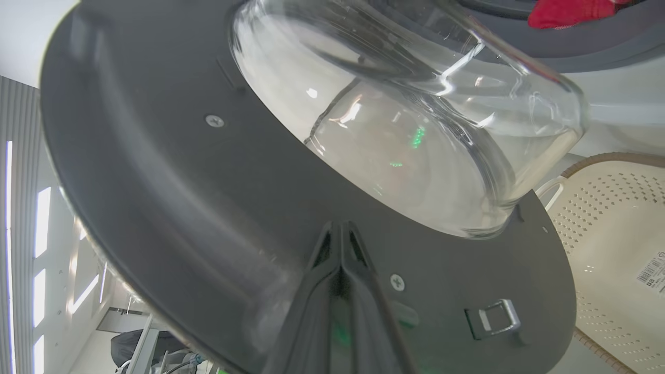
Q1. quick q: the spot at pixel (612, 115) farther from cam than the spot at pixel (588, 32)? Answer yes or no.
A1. yes

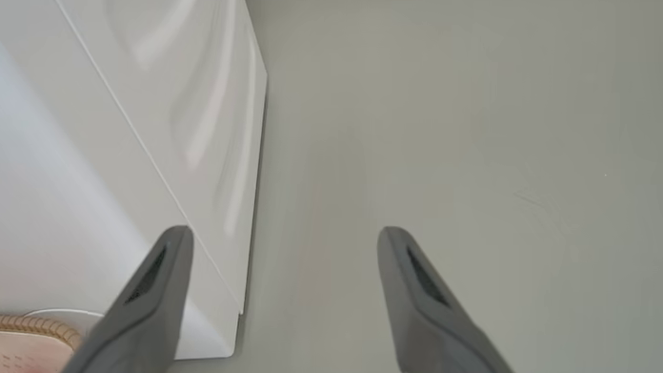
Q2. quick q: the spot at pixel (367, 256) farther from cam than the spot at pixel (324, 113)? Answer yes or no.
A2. no

